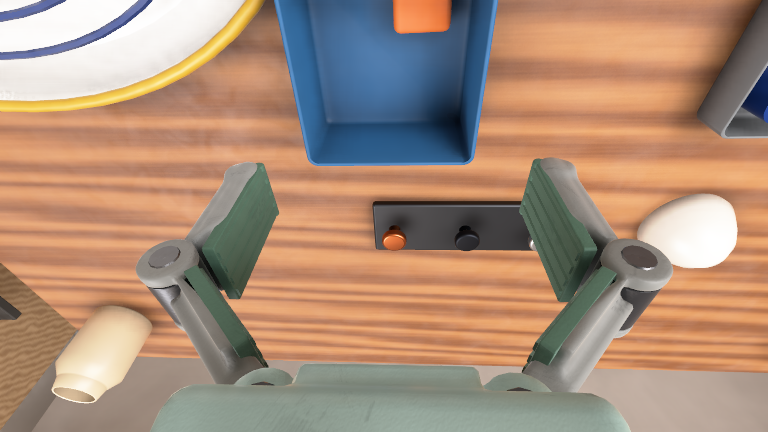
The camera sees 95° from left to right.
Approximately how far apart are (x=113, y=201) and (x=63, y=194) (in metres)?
0.07

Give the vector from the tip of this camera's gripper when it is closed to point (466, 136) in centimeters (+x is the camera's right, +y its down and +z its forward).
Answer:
(7.8, -6.8, 21.8)

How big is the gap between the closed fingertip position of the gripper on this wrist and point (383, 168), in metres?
0.32

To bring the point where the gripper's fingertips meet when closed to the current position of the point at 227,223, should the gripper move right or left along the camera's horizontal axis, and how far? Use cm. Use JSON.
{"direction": "left", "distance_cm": 5.1}

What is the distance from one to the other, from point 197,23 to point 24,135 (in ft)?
1.00

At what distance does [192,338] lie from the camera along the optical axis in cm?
8.6

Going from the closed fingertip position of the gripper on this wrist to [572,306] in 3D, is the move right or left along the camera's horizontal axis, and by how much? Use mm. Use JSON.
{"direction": "right", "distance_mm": 38}

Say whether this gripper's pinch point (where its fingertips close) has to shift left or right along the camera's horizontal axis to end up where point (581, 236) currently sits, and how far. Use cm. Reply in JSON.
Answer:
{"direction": "right", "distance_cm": 4.8}

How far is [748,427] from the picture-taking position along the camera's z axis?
164.7 centimetres

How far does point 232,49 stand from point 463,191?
0.32 m

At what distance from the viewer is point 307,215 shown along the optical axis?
1.687 ft

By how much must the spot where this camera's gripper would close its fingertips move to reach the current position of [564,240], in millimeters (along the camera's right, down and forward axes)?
(47, 19, -35)

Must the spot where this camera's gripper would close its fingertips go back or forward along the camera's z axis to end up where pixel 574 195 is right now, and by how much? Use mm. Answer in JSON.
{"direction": "back", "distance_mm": 29}

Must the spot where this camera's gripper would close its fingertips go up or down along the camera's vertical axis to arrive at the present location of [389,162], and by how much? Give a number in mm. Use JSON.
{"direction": "up", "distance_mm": 40}

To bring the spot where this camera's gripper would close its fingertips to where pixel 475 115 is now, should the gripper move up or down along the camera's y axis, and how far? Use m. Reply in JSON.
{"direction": "up", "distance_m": 0.076}

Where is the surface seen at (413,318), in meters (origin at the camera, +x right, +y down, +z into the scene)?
(0.057, 0.197, 0.680)

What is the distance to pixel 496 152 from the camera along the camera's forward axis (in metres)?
0.43

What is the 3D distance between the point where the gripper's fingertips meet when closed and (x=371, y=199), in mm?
354

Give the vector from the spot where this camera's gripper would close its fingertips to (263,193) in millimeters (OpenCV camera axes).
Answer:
(-49, 3, -7)

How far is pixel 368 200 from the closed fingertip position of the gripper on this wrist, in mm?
356
